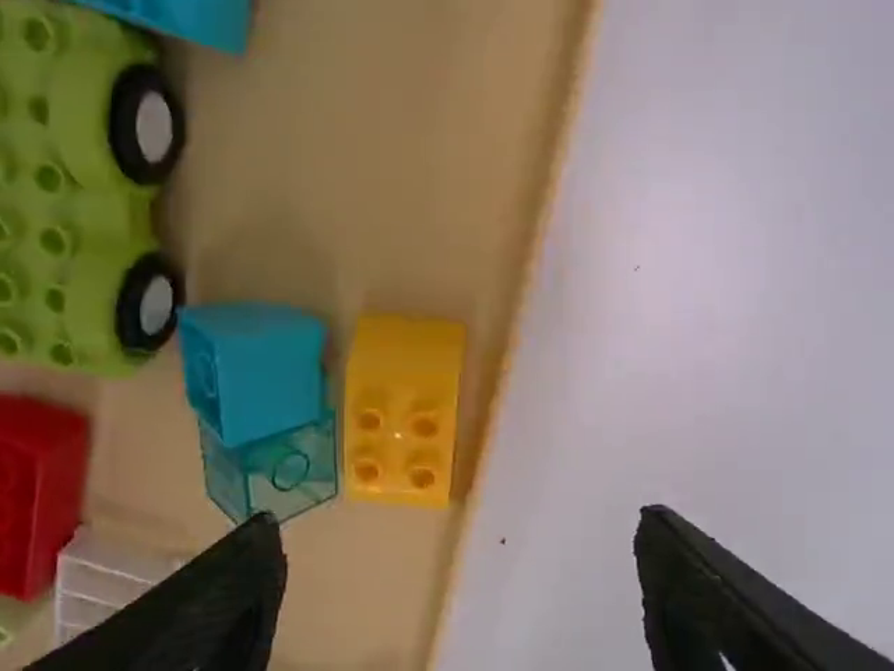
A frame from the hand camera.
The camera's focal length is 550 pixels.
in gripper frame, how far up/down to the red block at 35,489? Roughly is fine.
Down: 5 cm.

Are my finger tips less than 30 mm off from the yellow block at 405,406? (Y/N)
N.

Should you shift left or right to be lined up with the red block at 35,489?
Left.

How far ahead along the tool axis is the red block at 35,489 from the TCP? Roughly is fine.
About 7 cm.

